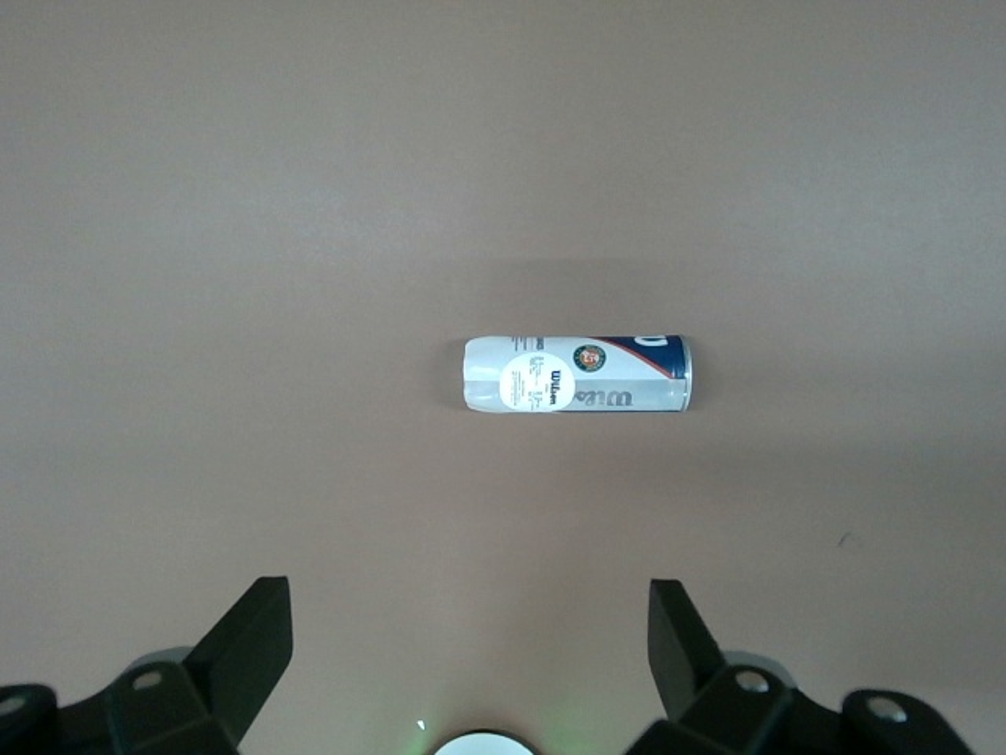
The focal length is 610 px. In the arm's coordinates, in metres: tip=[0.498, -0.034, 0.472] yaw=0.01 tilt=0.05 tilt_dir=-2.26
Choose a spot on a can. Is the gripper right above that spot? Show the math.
Can: at (514, 373)
Where the gripper would land: (511, 394)
Gap right in the picture ≈ 0.003 m
Gap up in the picture ≈ 0.020 m
Picture right, in the arm's axes = (cos(yaw), sin(yaw)) = (cos(0.01), sin(0.01)) = (1.000, 0.010)
Picture up, in the arm's axes = (-sin(yaw), cos(yaw)) = (-0.010, 1.000)
Move = gap right × picture right + gap up × picture up = 0.003 × (1.000, 0.010) + 0.020 × (-0.010, 1.000) = (0.003, 0.020) m
Target = tip + move = (0.498, -0.034) + (0.003, 0.020) = (0.501, -0.014) m
Length of the move = √(0.003² + 0.020²) = 0.02022 m
Lined up (within 0.02 m)? 0.02022 ≥ 0.02, so no
